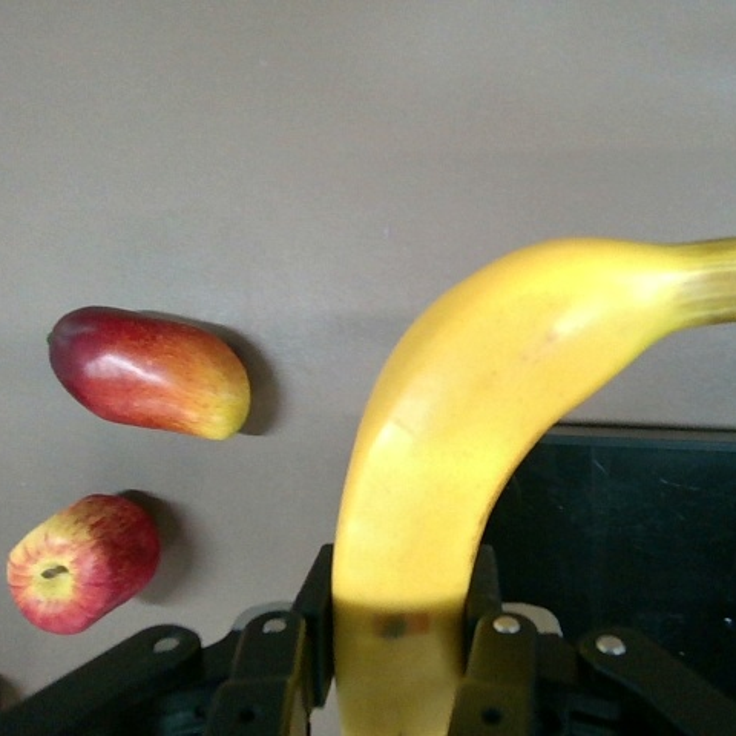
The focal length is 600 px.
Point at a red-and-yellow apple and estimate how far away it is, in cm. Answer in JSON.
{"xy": [83, 560], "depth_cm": 32.2}
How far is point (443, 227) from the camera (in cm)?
34.8
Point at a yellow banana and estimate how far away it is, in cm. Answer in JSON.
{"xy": [468, 416], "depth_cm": 12.0}
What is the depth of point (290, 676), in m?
0.096
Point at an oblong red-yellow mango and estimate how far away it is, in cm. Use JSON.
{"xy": [151, 371], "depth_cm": 31.9}
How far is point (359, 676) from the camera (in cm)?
12.9
